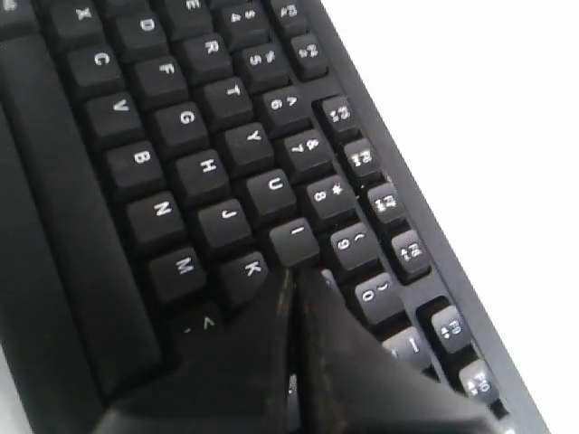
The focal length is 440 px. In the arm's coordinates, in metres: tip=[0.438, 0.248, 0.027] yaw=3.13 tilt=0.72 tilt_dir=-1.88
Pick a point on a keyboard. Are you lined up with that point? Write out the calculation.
Keyboard: pixel (195, 146)
Spot straight below the gripper: (275, 327)
Gap right in the image ~ -0.029 m
Gap up in the image ~ 0.060 m
Image right, in the arm's axes = (cos(yaw), sin(yaw)) = (cos(3.13), sin(3.13)) = (-1.000, 0.012)
Image up, in the arm's axes = (-sin(yaw), cos(yaw)) = (-0.012, -1.000)
Move = gap right * image right + gap up * image up = -0.029 * (-1.000, 0.012) + 0.060 * (-0.012, -1.000) = (0.028, -0.060) m
Target = tip + move = (0.438, 0.248) + (0.028, -0.060) = (0.466, 0.188) m
Distance to move = sqrt(0.028**2 + (-0.060)**2) = 0.066 m
Lined up (within 0.02 m)? 0.066 >= 0.02, so no
